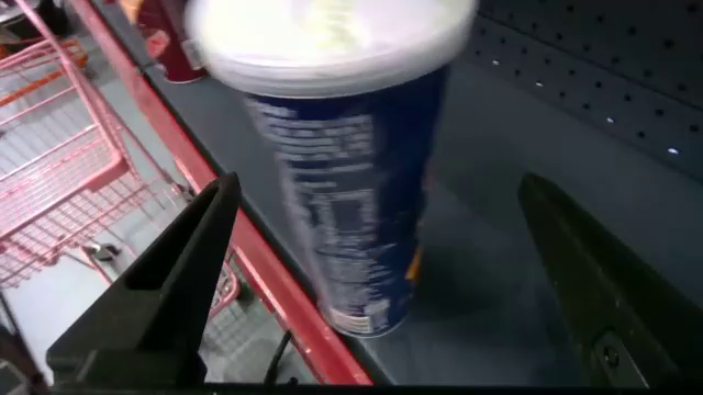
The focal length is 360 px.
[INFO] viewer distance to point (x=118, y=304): 7 centimetres
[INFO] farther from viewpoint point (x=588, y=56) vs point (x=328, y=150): point (x=588, y=56)
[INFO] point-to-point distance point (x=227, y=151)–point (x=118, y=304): 28 centimetres
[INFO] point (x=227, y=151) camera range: 33 centimetres
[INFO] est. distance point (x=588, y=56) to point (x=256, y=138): 30 centimetres
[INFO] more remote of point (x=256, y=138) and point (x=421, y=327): point (x=256, y=138)
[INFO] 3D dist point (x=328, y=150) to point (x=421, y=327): 18 centimetres
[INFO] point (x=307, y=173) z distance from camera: 10 centimetres
